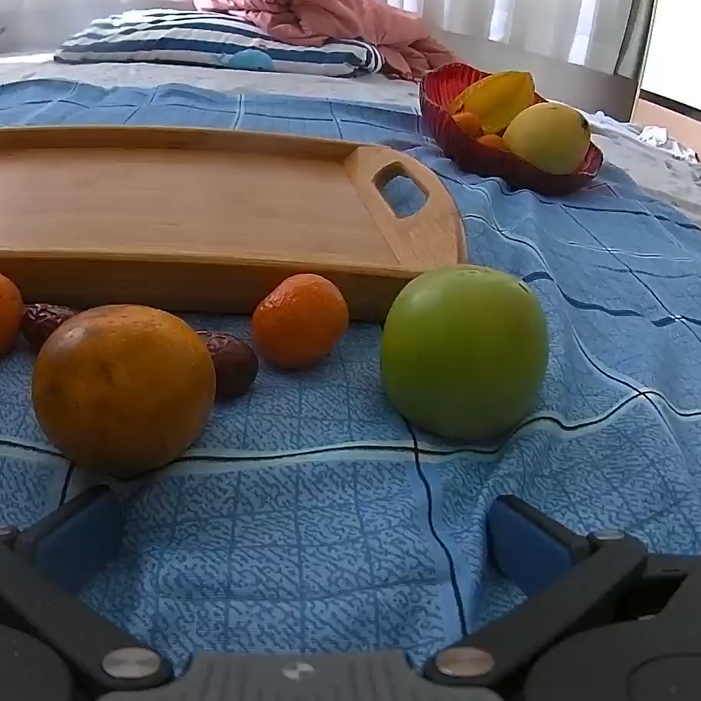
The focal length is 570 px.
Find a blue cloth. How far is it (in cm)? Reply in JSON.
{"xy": [147, 34], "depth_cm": 106.4}
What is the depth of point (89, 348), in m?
0.141
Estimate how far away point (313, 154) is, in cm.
44.1
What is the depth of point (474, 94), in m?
0.544
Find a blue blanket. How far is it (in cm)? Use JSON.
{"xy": [691, 414], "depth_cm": 20.6}
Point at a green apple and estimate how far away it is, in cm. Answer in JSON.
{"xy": [466, 334], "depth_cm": 17.0}
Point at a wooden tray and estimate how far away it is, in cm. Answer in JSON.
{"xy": [190, 220], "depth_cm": 30.5}
